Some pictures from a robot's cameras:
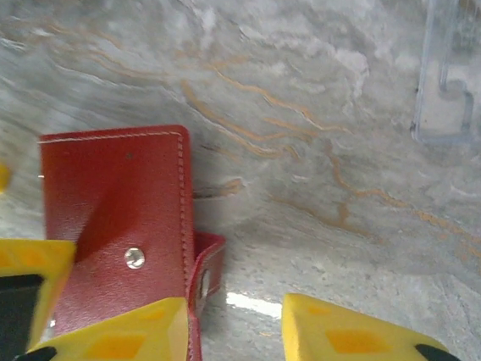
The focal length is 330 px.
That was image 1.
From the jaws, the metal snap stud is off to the left as seen in the photo.
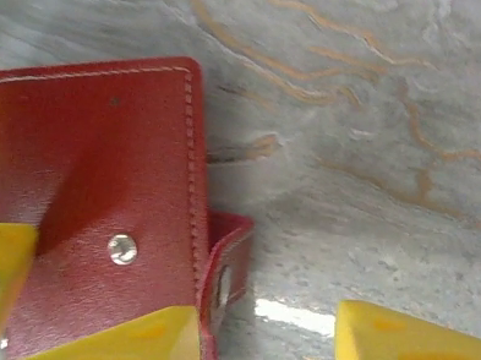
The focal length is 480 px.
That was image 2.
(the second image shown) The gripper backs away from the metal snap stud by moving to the right.
